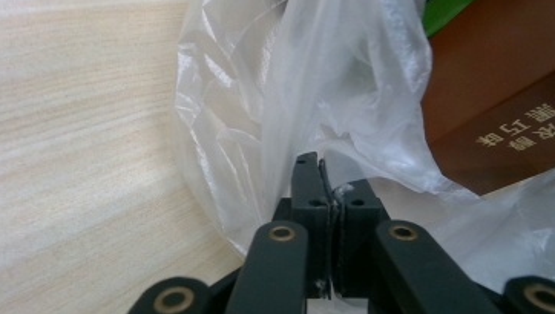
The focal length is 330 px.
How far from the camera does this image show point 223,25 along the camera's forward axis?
5.70 inches

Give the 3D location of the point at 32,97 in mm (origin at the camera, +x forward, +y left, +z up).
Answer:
(111, 79, 19)

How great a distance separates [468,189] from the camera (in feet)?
0.45

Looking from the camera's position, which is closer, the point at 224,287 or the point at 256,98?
the point at 224,287

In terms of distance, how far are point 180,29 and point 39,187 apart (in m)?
0.08

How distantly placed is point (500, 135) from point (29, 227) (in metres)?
0.15

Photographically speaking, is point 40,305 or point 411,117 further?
point 411,117

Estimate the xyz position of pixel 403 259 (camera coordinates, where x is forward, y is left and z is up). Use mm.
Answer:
(62, -24, -19)

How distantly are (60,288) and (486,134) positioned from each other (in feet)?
0.46

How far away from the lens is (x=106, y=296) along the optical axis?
9.6 cm

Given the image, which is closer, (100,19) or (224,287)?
(224,287)

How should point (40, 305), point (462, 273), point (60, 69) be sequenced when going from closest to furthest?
point (462, 273) → point (40, 305) → point (60, 69)

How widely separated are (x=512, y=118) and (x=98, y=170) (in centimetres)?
13.5

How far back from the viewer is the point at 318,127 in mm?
117

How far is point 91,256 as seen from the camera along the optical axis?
9.9 cm

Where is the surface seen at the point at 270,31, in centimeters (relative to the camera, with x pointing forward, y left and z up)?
(15.9, 0.3, 6.0)

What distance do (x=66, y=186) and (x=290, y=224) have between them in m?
0.07

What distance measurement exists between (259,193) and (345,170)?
1.25 inches

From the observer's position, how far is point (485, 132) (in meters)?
0.11

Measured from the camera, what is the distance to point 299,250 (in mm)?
65

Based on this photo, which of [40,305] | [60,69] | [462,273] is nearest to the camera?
[462,273]

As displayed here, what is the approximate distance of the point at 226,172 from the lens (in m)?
0.11

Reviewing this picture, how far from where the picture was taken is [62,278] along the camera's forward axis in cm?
9.4
